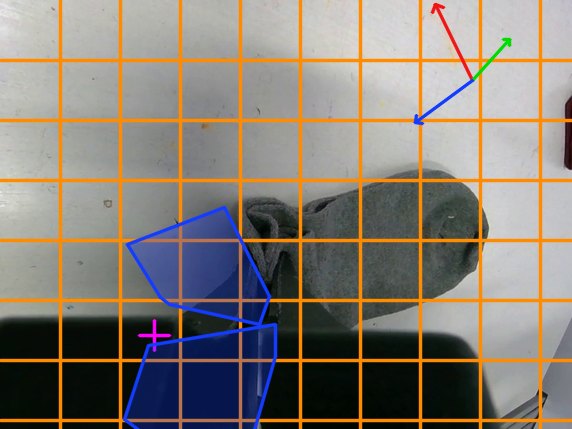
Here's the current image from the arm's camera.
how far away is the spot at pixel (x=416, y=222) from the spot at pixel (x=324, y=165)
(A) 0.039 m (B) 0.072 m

(B)

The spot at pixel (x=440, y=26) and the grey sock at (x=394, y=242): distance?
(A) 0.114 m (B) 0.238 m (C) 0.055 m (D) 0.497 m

(A)

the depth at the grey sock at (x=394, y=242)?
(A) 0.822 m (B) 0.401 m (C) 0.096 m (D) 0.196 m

(D)

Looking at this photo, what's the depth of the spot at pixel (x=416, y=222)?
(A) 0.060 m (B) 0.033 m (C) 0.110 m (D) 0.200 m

(D)

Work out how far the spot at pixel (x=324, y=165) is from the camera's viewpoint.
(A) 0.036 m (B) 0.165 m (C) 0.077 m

(B)

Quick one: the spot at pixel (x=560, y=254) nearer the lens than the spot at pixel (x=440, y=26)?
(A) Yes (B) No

(B)

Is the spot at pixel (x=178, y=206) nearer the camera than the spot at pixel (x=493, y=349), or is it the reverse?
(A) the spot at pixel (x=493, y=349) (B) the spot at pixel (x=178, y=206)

(B)

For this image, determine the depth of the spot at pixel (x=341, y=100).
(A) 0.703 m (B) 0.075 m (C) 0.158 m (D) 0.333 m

(C)

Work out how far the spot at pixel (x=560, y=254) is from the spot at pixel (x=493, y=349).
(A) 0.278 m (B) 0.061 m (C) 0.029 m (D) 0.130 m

(D)

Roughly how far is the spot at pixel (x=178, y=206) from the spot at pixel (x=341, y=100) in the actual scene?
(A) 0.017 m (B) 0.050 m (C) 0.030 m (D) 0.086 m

(D)

